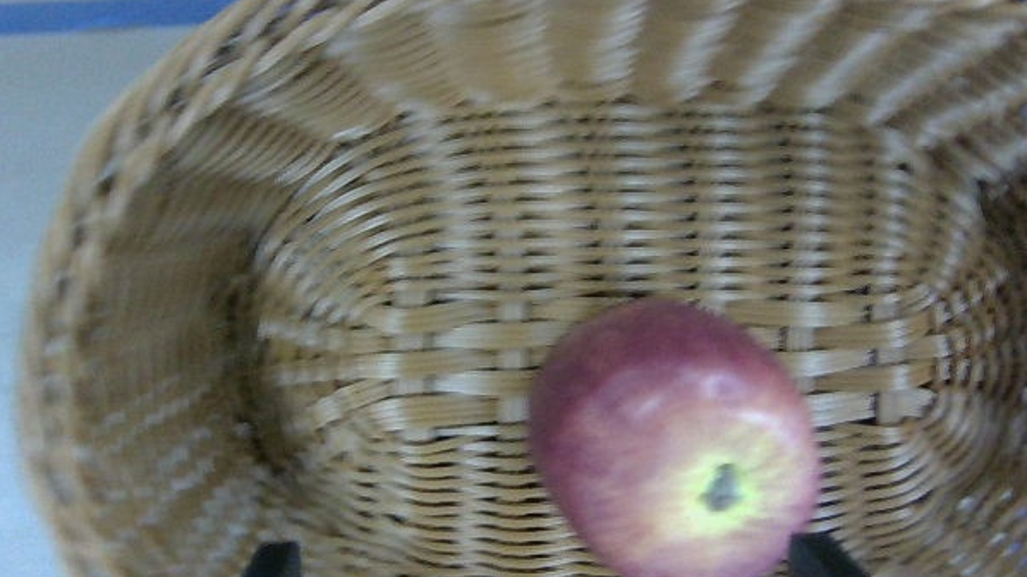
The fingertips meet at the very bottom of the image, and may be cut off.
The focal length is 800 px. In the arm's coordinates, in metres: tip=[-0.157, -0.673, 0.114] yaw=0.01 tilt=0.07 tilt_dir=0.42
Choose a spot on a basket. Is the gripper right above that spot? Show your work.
Basket: at (330, 234)
Spot straight below the gripper: (500, 422)
Error right in the image ≈ -0.052 m
Error up in the image ≈ 0.063 m
Image right, in the arm's axes = (cos(yaw), sin(yaw)) = (cos(0.01), sin(0.01)) = (1.000, 0.010)
Image up, in the arm's axes = (-sin(yaw), cos(yaw)) = (-0.010, 1.000)
Move = error right · image right + error up · image up = -0.052 · (1.000, 0.010) + 0.063 · (-0.010, 1.000) = (-0.053, 0.062) m
Target = tip + move = (-0.157, -0.673) + (-0.053, 0.062) = (-0.210, -0.611) m
Distance to move = √((-0.053)² + 0.062²) = 0.082 m
Lined up (within 0.02 m)? 0.082 ≥ 0.02, so no
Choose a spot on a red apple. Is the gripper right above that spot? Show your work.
Red apple: at (674, 445)
Spot straight below the gripper: (500, 422)
Error right in the image ≈ 0.038 m
Error up in the image ≈ 0.010 m (measured parallel to the ground, though from here the point appears below the landing spot)
Image right, in the arm's axes = (cos(yaw), sin(yaw)) = (cos(0.01), sin(0.01)) = (1.000, 0.010)
Image up, in the arm's axes = (-sin(yaw), cos(yaw)) = (-0.010, 1.000)
Move = error right · image right + error up · image up = 0.038 · (1.000, 0.010) + 0.010 · (-0.010, 1.000) = (0.038, 0.010) m
Target = tip + move = (-0.157, -0.673) + (0.038, 0.010) = (-0.119, -0.663) m
Distance to move = √(0.038² + 0.010²) = 0.039 m
Lined up (within 0.02 m)? 0.039 ≥ 0.02, so no
